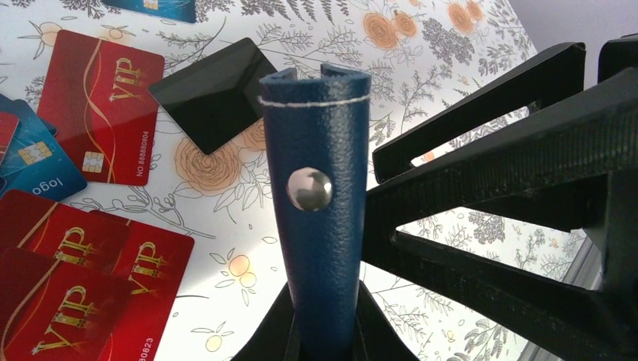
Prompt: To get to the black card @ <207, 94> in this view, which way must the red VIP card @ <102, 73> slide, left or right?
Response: Right.

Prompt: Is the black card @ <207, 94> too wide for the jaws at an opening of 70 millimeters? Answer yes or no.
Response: No.

